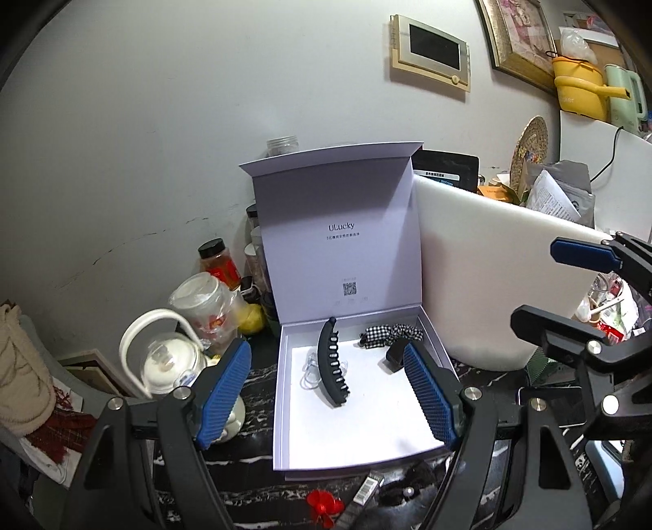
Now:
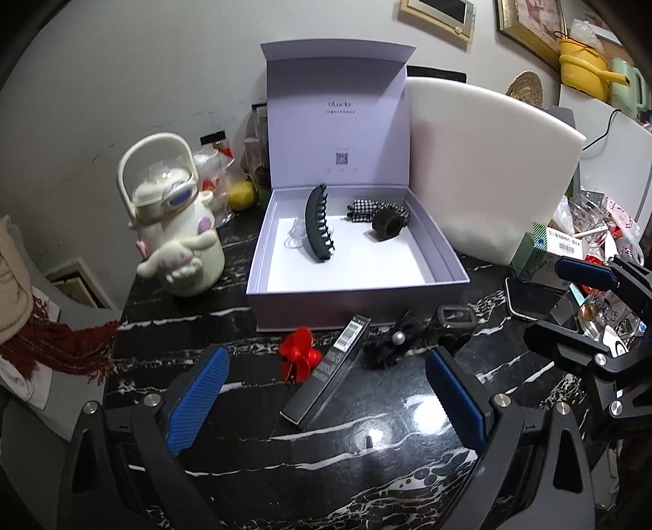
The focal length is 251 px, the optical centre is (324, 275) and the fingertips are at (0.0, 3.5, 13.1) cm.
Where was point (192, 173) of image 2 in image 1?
[196, 347]
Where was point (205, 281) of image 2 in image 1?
[230, 435]
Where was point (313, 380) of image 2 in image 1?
[338, 527]
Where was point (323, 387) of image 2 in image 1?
out of view
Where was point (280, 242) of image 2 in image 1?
[295, 382]
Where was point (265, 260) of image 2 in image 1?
[284, 424]
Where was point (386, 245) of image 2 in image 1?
[400, 378]
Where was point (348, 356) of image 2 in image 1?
[366, 506]
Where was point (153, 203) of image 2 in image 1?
[166, 392]
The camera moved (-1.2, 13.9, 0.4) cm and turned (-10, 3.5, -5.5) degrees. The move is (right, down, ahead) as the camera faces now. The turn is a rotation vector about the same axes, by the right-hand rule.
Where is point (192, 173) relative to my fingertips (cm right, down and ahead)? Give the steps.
Match in image 1: (196, 347)
Lens distortion: too large to triangulate
Estimated depth ≈ 24.0 cm
Right of the camera ≈ -15.1 cm
Down from the camera ≈ -11.7 cm
Offset = (right, down, depth) − fingertips = (-15.1, -11.7, 24.0) − (0.0, 3.5, 13.1) = (-15.1, -15.2, 10.9) cm
Between the fingers? no
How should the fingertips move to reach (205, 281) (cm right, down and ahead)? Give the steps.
Match in image 1: (230, 435)
Lens distortion: too large to triangulate
Estimated depth ≈ 28.0 cm
Right of the camera ≈ -14.6 cm
Down from the camera ≈ 0.6 cm
Offset = (right, down, depth) − fingertips = (-14.6, 0.6, 28.0) − (0.0, 3.5, 13.1) = (-14.6, -2.9, 14.9) cm
Between the fingers? no
